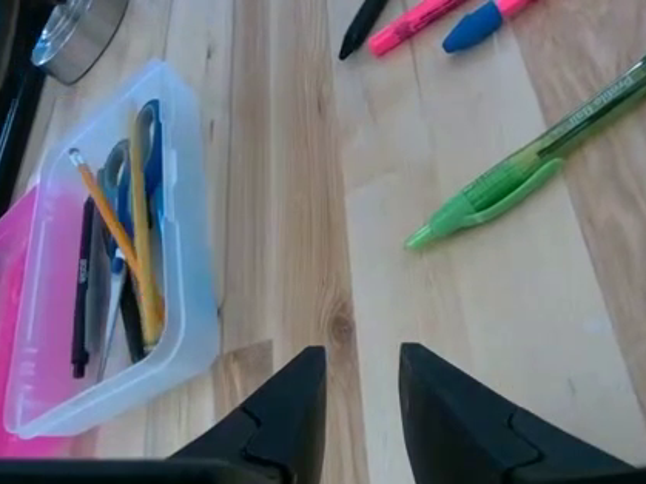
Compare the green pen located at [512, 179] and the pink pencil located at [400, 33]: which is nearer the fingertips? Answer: green pen
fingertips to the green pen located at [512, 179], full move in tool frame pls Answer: right 0.057 m, up 0.030 m and forward 0.079 m
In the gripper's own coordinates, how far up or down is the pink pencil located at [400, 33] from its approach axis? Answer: up 0.086 m
